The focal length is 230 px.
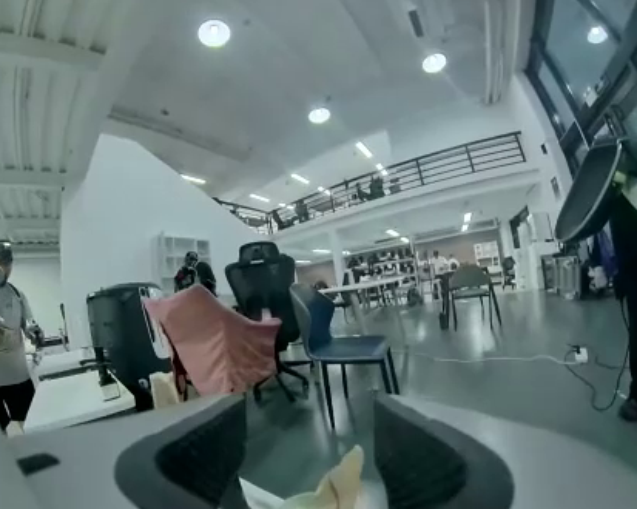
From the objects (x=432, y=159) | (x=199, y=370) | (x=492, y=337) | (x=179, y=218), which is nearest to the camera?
(x=199, y=370)

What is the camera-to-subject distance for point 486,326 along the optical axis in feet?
7.751

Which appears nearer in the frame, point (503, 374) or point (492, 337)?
point (503, 374)

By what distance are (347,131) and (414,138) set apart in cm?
188.1

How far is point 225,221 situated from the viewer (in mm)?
4469

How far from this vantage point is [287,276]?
1.689 m

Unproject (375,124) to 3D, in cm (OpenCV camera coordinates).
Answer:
(157.6, -362.6, 605.2)

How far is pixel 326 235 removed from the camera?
660.0cm

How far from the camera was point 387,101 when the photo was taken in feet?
17.951

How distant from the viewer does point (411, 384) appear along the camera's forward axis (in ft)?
4.614

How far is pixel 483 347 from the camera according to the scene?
1761 mm

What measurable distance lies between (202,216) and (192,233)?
43.9cm

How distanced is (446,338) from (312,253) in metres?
5.182

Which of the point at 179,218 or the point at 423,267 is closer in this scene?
the point at 179,218

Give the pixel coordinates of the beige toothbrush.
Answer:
(338,492)

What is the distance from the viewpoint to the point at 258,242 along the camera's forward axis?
1.679 m

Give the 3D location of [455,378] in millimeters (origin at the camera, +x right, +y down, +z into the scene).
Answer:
(961, 831, 1339)

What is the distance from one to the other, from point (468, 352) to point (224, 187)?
8.565 metres
